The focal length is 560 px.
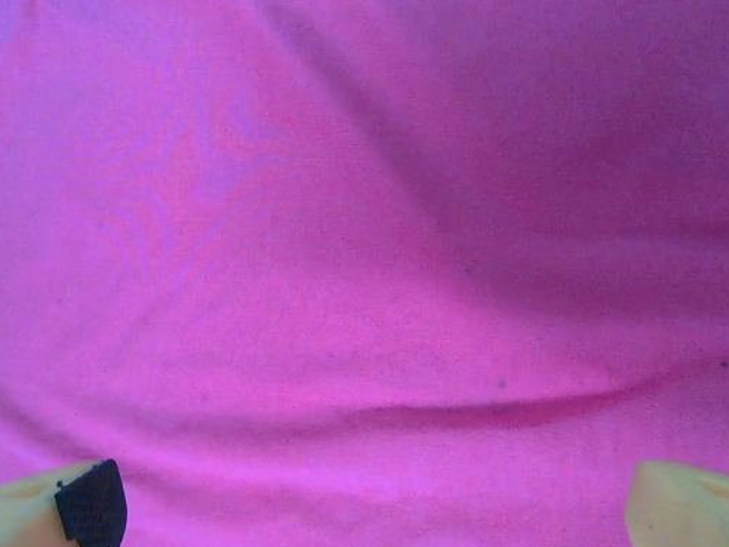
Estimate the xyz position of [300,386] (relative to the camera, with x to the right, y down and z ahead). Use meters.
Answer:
(-0.021, 0.038, 0.190)

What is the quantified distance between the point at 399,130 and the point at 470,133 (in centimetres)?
2.4

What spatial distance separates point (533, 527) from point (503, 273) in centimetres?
7.2

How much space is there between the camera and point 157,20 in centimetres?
23.4

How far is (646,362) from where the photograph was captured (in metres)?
0.146

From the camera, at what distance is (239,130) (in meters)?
0.211

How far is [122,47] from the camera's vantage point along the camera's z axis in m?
0.242

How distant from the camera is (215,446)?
0.670 ft

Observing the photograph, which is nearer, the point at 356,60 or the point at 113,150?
the point at 356,60

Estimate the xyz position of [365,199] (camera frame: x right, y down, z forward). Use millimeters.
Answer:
(0, -24, 186)

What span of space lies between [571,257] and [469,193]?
0.116ft

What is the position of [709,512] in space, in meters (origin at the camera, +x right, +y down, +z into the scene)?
(0.045, 0.031, 0.071)

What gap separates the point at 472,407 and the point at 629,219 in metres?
0.069

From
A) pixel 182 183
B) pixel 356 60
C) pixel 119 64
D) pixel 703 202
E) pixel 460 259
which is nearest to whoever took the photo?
pixel 703 202

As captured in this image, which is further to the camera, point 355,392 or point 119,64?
point 119,64

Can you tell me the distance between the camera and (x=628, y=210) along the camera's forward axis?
151 mm

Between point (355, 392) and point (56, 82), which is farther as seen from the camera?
point (56, 82)

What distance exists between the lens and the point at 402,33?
7.25 inches

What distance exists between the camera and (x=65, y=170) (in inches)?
9.93

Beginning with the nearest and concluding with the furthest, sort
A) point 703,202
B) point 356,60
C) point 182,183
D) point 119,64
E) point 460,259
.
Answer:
1. point 703,202
2. point 460,259
3. point 356,60
4. point 182,183
5. point 119,64

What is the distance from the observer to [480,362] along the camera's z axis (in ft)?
0.540

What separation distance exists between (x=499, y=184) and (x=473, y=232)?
1.6 cm
